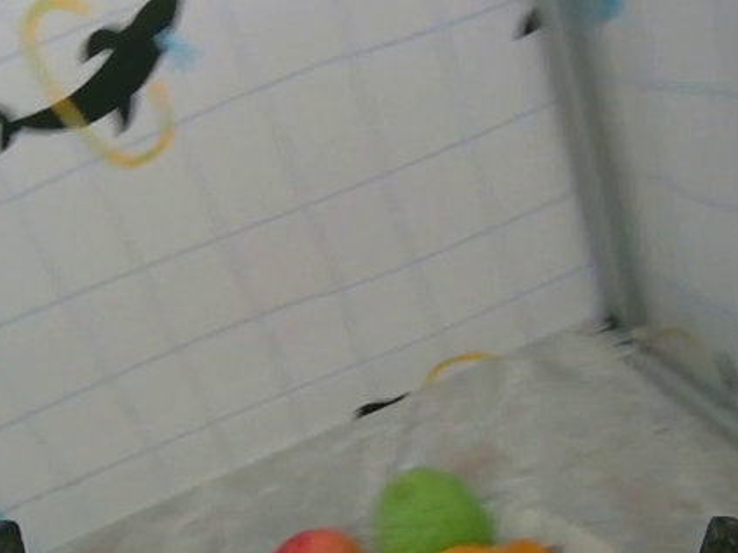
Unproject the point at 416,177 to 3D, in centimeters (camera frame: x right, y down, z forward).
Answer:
(3.8, -8.1, 56.6)

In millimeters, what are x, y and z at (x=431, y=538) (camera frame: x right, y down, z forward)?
(33, 139, 356)

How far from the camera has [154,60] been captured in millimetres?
498

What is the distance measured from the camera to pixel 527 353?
0.591 m

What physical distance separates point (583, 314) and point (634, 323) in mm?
48

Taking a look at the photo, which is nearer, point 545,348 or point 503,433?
point 503,433

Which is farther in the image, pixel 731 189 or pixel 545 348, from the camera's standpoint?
pixel 545 348

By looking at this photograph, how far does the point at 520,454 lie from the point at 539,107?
0.921ft

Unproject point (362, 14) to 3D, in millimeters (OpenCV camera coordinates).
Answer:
(-6, -195, 518)

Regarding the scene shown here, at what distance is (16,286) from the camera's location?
52.4 cm

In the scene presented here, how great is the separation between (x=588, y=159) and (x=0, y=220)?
0.463m

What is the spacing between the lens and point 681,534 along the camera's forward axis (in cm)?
37.7

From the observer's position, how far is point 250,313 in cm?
57.2

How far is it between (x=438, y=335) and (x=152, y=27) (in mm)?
342

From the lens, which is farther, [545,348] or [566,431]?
[545,348]

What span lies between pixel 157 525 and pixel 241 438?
4.02 inches

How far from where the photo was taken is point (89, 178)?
1.681ft

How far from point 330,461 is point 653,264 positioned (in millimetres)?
315

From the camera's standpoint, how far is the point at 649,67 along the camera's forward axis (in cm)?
48.1

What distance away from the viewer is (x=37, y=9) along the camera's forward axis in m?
0.472

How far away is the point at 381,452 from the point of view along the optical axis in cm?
53.7
